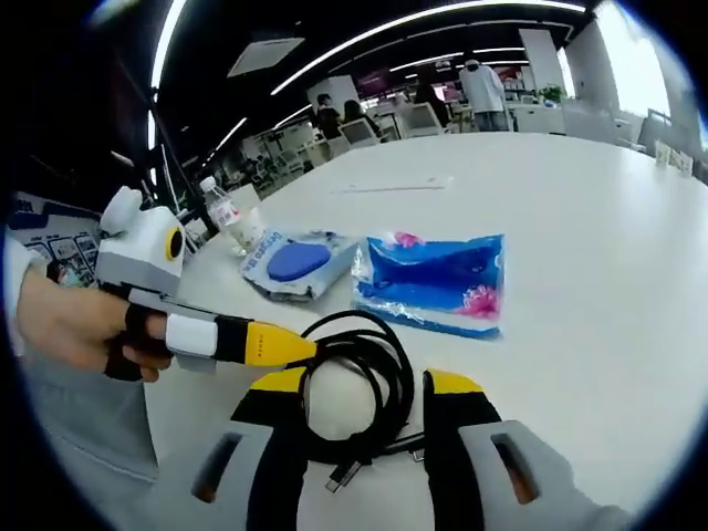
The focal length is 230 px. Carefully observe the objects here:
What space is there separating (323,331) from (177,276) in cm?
14.4

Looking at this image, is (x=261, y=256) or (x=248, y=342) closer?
(x=248, y=342)

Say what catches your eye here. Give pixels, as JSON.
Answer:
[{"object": "black cable", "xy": [360, 387]}]

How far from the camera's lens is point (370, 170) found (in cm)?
61.5

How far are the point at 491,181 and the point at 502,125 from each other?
2554mm

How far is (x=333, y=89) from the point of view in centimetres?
453.0

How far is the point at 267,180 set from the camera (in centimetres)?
514.5

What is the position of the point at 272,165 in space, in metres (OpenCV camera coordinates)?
(-2.306, -2.589, 5.127)

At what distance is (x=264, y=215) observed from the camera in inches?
25.17

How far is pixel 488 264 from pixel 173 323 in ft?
0.746

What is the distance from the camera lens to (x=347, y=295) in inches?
9.20

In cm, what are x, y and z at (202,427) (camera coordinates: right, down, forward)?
(-15.6, 15.4, 14.3)

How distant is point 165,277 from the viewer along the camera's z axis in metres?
0.137

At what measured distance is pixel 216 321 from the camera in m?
0.127

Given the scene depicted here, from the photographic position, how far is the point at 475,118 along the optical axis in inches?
81.39

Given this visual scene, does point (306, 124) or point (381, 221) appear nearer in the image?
point (381, 221)

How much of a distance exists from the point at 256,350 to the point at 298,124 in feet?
20.270

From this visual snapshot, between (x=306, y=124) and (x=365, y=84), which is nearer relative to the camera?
(x=365, y=84)
